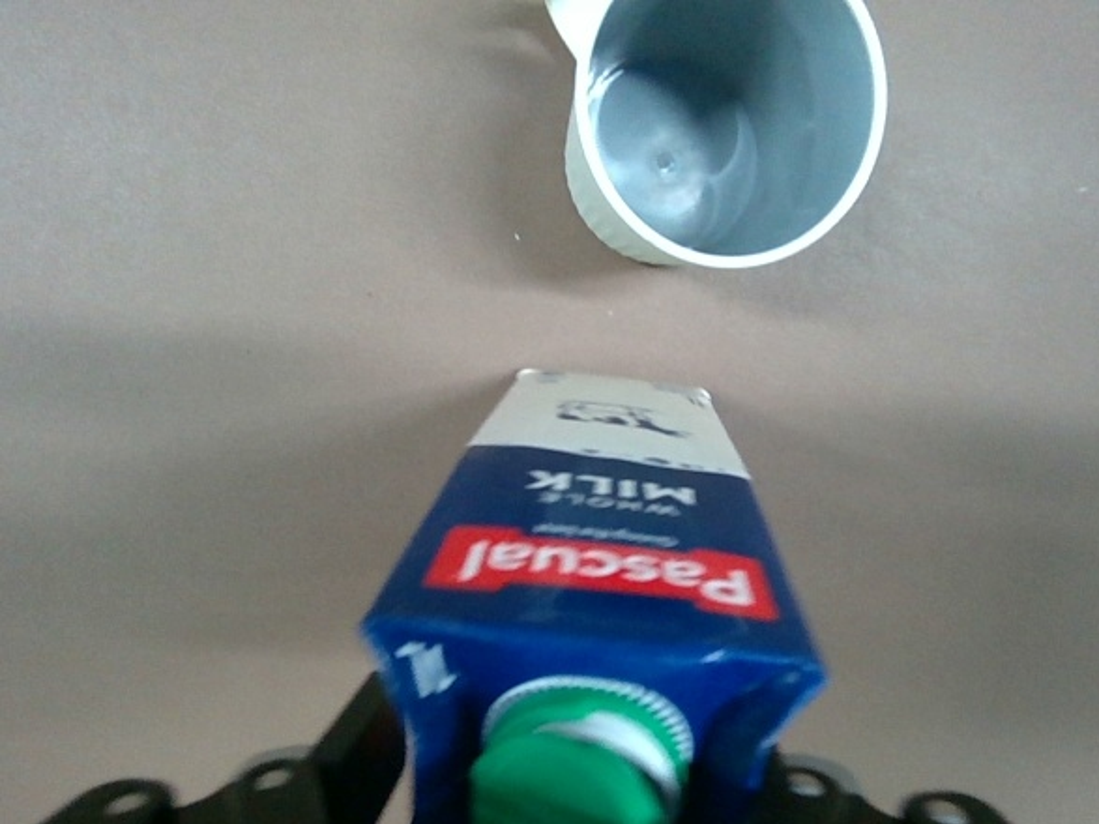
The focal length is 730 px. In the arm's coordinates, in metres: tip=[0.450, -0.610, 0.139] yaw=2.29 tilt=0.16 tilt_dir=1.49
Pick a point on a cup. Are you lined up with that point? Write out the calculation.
Cup: at (731, 117)
Going straight down, the gripper lands at: (540, 538)
Offset right in the image ≈ 0.076 m
Offset up in the image ≈ 0.164 m
Image right, in the arm's axes = (cos(yaw), sin(yaw)) = (cos(2.29), sin(2.29)) = (-0.659, 0.752)
Image up, in the arm's axes = (-sin(yaw), cos(yaw)) = (-0.752, -0.659)
Move = offset right × image right + offset up × image up = 0.076 × (-0.659, 0.752) + 0.164 × (-0.752, -0.659) = (-0.173, -0.051) m
Target = tip + move = (0.450, -0.610) + (-0.173, -0.051) = (0.277, -0.661) m
Distance to move = √((-0.173)² + (-0.051)²) = 0.180 m
Lined up (within 0.02 m)? 0.180 ≥ 0.02, so no
